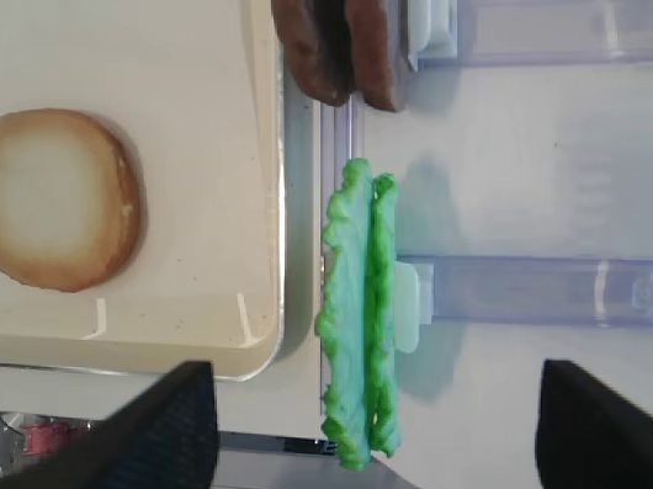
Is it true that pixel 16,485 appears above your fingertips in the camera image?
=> no
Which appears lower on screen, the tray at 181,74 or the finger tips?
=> the finger tips
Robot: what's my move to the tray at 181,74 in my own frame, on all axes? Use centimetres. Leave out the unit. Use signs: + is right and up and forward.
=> (-10.0, 5.0, 22.7)
